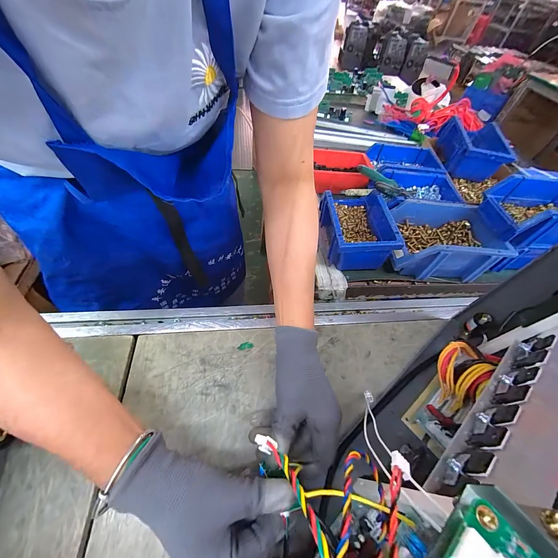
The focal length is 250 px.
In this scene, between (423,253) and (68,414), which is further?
(423,253)

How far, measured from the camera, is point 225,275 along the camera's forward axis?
2.017 feet

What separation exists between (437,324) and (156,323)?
45.0 centimetres

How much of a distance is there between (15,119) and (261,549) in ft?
1.165

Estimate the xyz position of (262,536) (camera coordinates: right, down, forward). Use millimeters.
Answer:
(-13, 216, 209)

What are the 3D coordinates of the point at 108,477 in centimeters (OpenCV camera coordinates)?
(-13.0, 15.1, 19.0)

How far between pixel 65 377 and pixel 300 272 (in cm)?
24.2

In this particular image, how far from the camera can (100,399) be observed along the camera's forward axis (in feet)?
0.726

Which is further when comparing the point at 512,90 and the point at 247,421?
the point at 512,90

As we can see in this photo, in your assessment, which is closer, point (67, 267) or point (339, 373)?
point (339, 373)

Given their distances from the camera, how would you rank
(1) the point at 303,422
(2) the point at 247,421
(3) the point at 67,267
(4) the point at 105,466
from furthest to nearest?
(3) the point at 67,267 → (2) the point at 247,421 → (1) the point at 303,422 → (4) the point at 105,466

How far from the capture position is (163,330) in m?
0.370

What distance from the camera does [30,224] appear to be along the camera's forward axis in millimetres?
344

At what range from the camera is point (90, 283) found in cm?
42.5

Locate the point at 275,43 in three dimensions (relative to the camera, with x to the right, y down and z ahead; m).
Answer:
(-0.003, -0.185, 0.196)

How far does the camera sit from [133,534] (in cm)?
24.4

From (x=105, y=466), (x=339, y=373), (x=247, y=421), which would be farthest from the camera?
(x=339, y=373)

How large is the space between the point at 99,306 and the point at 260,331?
0.331 meters

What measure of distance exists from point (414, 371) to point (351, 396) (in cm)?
10.5

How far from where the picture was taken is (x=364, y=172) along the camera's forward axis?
495 mm

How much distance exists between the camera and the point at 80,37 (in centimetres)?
12.5

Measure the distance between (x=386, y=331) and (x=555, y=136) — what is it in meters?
2.517

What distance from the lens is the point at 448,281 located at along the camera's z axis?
1.465 feet
